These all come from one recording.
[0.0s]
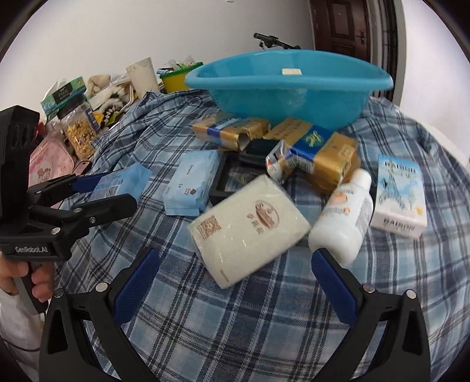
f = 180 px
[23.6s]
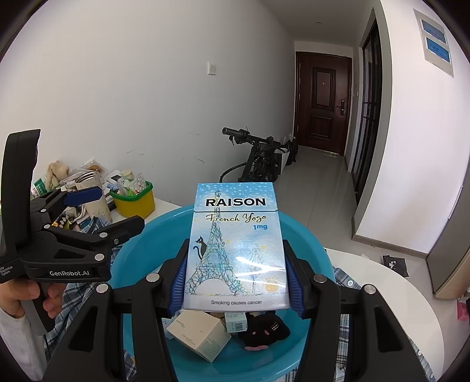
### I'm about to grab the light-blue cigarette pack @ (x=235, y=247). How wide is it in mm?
54 millimeters or so.

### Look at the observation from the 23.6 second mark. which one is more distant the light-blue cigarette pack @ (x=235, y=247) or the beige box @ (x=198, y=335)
the beige box

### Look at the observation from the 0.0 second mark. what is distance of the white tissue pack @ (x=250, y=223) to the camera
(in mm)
It's 121 millimeters away.

